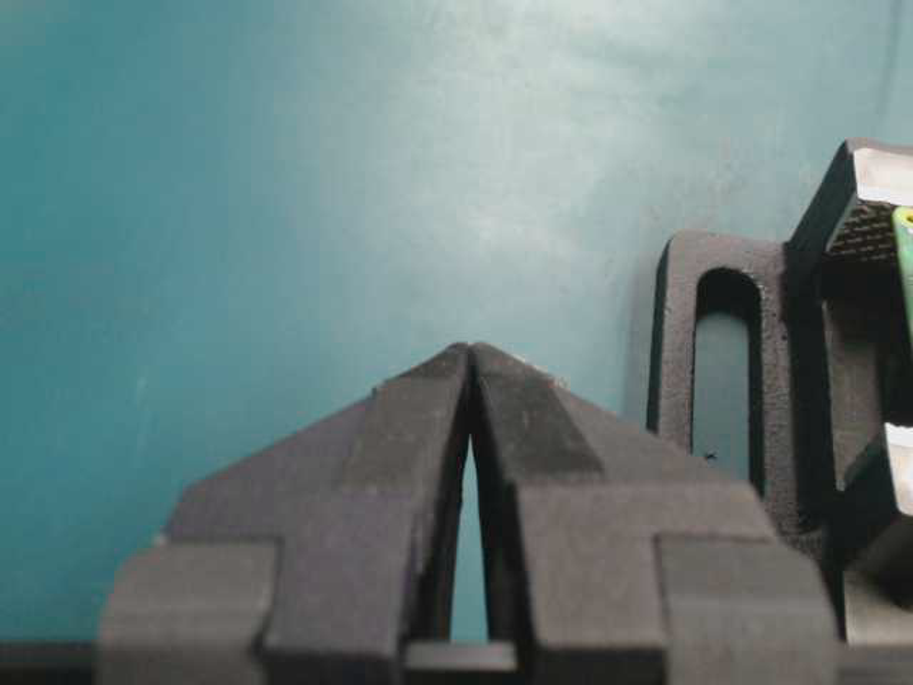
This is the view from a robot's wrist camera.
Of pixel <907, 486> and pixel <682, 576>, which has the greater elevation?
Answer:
pixel <682, 576>
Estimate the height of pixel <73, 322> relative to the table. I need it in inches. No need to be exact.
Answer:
0
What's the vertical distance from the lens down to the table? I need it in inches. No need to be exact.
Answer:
8
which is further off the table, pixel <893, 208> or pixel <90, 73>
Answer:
pixel <893, 208>
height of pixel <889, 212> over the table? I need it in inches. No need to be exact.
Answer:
2
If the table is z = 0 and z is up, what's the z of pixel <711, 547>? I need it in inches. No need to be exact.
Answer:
6
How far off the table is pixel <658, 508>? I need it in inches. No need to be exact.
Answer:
5
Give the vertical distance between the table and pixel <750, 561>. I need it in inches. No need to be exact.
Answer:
6
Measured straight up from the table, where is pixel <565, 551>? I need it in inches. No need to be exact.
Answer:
5
